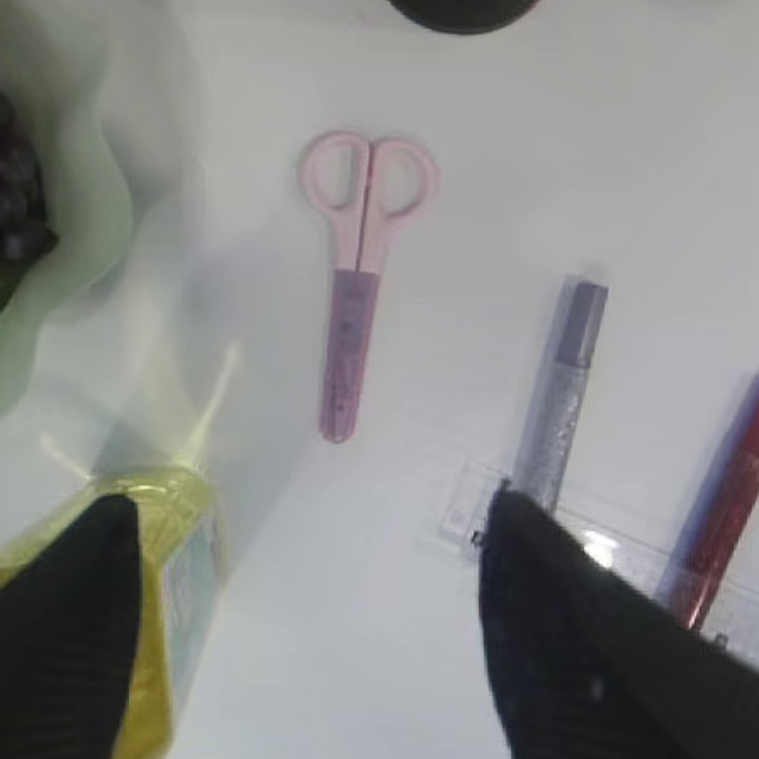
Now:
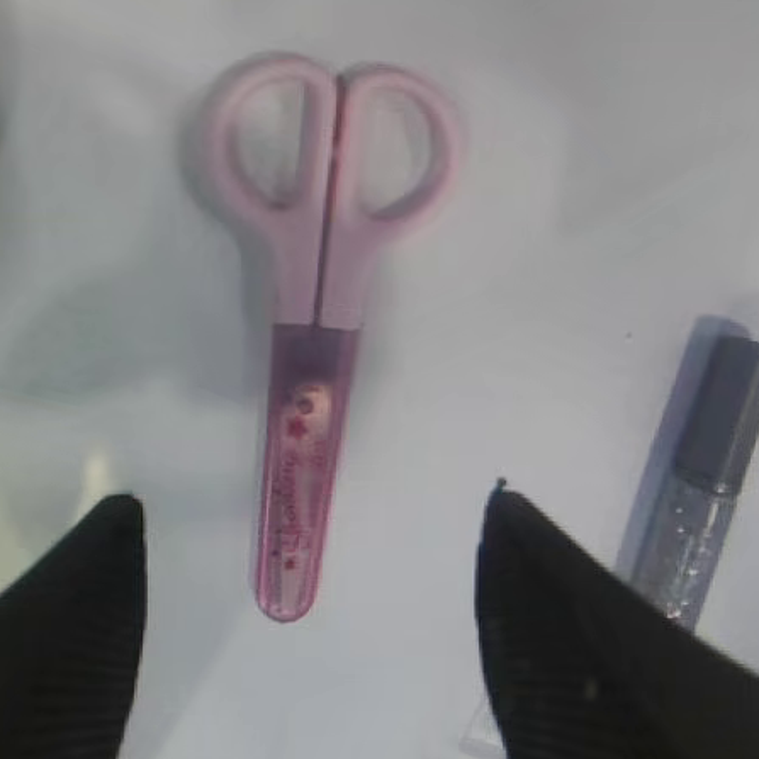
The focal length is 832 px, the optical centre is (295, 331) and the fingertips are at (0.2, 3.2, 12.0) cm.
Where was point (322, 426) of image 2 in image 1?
[359, 326]
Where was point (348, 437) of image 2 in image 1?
[375, 332]
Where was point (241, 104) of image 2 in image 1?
[319, 155]
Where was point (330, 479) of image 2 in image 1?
[363, 357]
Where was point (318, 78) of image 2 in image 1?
[360, 143]
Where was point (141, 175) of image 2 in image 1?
[266, 190]
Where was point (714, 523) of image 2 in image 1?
[578, 383]
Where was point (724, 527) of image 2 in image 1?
[584, 384]
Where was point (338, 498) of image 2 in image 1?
[368, 368]
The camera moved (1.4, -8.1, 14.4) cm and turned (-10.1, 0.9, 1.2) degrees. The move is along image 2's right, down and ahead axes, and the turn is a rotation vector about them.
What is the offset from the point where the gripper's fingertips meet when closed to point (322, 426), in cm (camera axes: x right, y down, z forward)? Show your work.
In image 1: (359, 326)
Lens distortion: small
With the camera's turn undone = (359, 326) rotated by (10.1, -0.9, -1.2) degrees = (345, 176)
Disparity in y = 176 − 426 = -250 px
Pixels from centre = 176 − 331 = -155 px
Depth = (focal length × move down − pixels from centre × move ahead) / disparity = (832 × (-8.1) − (-155) × 14.4) / (-250) = (-6739.2 − (-2232)) / (-250) = -4507.2 / (-250) = 18.0 cm
Right of the camera = (x − centre x) × depth / focal length = (322 − 295) × 18.0 / 832 = 0.6 cm
Down from the camera = (y − centre y) × depth / focal length = (426 − 331) × 18.0 / 832 = 2.1 cm
From the fingertips = (right, down, depth) − fingertips = (0.6, 2.1, 18.0) − (0.2, 3.2, 12.0) = (0.4, -1.1, 6.0) cm
Between the fingers? no
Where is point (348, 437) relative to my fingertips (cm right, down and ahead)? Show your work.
In image 1: (375, 332)
Lens distortion: small
With the camera's turn undone = (375, 332) rotated by (10.1, -0.9, -1.2) degrees = (361, 182)
Disparity in y = 182 − 437 = -255 px
Pixels from centre = 182 − 331 = -149 px
Depth = (focal length × move down − pixels from centre × move ahead) / disparity = (832 × (-8.1) − (-149) × 14.4) / (-255) = (-6739.2 − (-2145.6)) / (-255) = -4593.6 / (-255) = 18.0 cm
Right of the camera = (x − centre x) × depth / focal length = (348 − 295) × 18.0 / 832 = 1.1 cm
Down from the camera = (y − centre y) × depth / focal length = (437 − 331) × 18.0 / 832 = 2.3 cm
From the fingertips = (right, down, depth) − fingertips = (1.1, 2.3, 18.0) − (0.2, 3.2, 12.0) = (0.9, -0.9, 6.0) cm
Between the fingers? no
